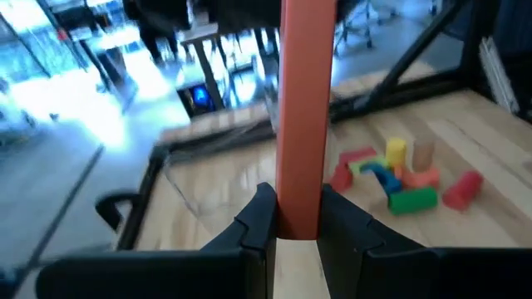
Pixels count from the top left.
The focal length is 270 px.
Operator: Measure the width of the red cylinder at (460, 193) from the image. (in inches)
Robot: 1.3 inches
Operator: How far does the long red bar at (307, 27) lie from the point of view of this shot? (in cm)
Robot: 8.1 centimetres
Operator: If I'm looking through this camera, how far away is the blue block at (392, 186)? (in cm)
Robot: 40.3 centimetres
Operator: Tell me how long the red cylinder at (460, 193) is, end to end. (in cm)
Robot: 6.7 centimetres
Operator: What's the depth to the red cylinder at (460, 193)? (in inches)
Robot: 14.5 inches
